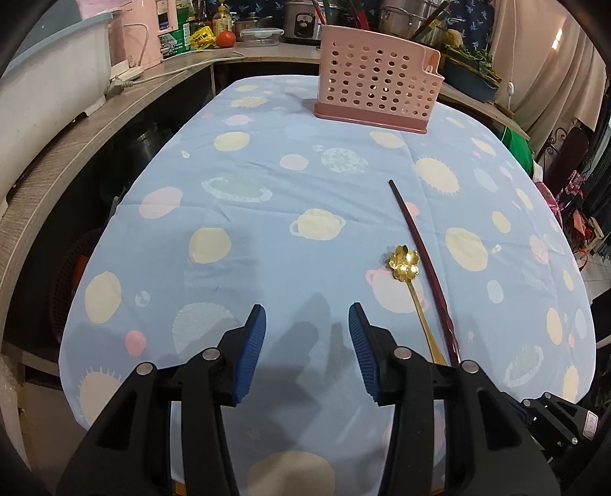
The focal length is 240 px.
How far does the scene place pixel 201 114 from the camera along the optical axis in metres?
0.309

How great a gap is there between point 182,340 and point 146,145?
485 mm

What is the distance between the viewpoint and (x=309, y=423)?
0.357 feet

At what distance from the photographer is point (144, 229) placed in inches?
6.96

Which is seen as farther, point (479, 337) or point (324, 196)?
point (324, 196)

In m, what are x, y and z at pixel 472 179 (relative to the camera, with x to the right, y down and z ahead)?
(0.228, -0.094, 0.254)

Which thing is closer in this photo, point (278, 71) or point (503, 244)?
point (503, 244)

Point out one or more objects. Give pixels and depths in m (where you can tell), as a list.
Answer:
- gold spoon [408,278]: 0.166 m
- dark red chopstick [430,271]: 0.170 m
- wooden counter [76,141]
- pink basket [376,86]: 0.258 m
- table [267,237]: 0.180 m

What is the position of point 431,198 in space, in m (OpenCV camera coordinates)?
(0.133, -0.053, 0.222)

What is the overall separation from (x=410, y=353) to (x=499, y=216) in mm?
262

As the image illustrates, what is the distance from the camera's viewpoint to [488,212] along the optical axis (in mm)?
221

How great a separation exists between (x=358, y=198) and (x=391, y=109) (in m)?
0.192

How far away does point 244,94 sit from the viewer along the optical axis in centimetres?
36.2

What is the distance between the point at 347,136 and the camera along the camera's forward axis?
10.94 inches

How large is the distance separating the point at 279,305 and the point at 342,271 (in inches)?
2.05

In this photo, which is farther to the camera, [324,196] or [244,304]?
[324,196]

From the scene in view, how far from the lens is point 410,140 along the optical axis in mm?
290

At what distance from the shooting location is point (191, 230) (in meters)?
0.179
